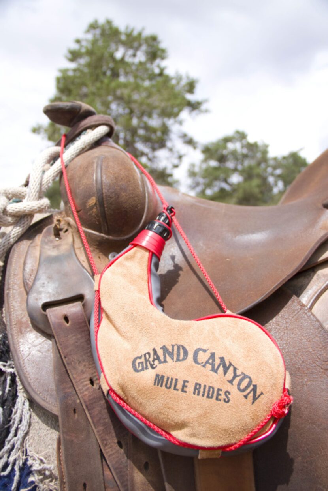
Q: Calculate the distance from the red rope knot located at (281, 405) to the tan suede canteen cover located at (183, 362). (Unit: mm)
A: 112 mm
Q: In this picture, how far from the camera is the red rope knot located at (281, 405) in mm?
A: 550 mm
